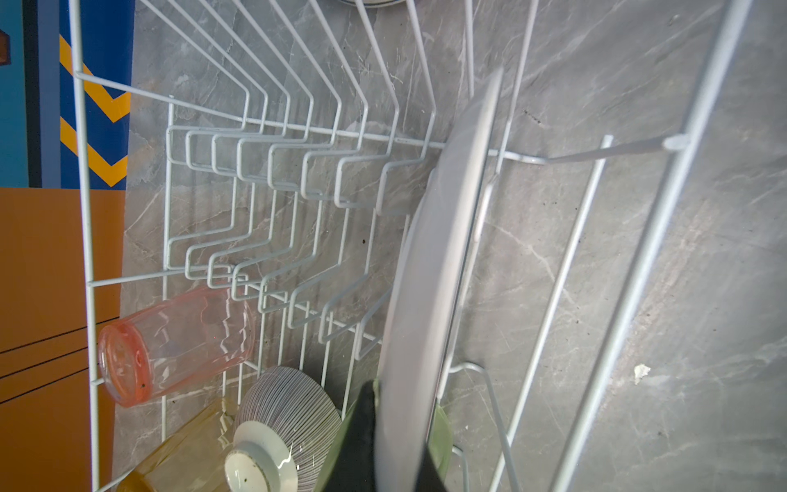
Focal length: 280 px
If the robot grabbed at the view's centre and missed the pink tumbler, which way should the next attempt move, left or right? left
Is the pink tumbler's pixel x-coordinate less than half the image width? yes
